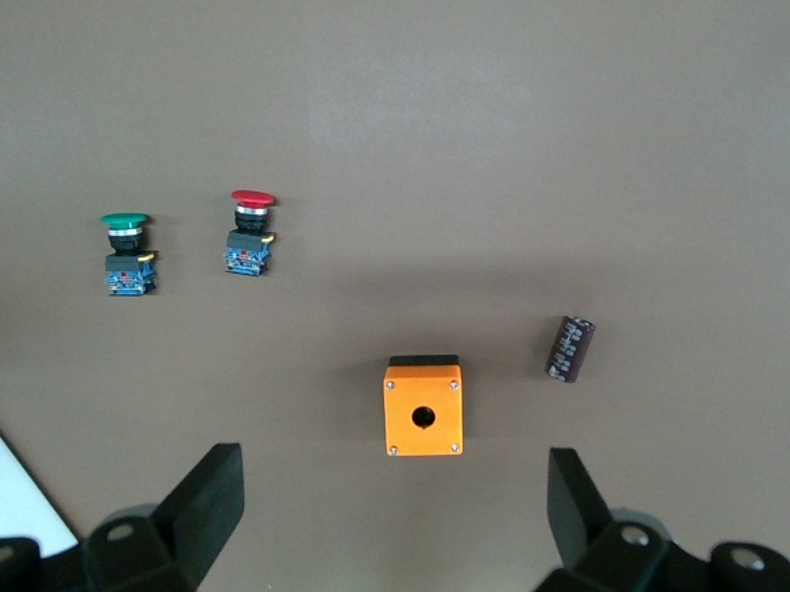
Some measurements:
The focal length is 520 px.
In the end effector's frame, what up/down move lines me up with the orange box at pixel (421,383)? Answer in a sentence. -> Shift 3.2 inches down.
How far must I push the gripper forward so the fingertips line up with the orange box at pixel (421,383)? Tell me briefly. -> 12.3 inches forward.
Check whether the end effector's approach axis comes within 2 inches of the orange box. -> No.
